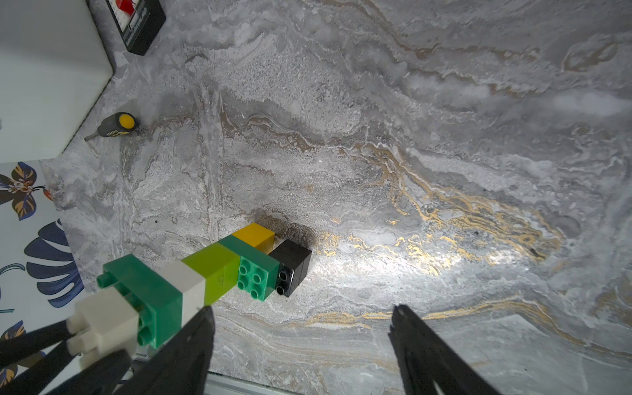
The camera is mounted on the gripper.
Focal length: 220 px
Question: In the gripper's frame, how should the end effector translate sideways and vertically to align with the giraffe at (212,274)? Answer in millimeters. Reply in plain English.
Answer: Shift 79 millimetres to the left and 49 millimetres down.

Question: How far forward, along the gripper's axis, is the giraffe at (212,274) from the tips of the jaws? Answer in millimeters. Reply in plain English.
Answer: Close to 72 millimetres.

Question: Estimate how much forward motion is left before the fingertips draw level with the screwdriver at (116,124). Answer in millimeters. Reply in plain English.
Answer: I'd say 251 millimetres.

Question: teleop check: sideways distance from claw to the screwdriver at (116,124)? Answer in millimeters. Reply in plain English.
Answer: 269 millimetres to the left or so.

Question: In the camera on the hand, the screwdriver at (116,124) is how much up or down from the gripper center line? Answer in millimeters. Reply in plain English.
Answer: Offset is 30 millimetres up.

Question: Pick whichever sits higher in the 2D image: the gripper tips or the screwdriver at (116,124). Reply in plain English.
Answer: The screwdriver at (116,124) is higher in the 2D image.

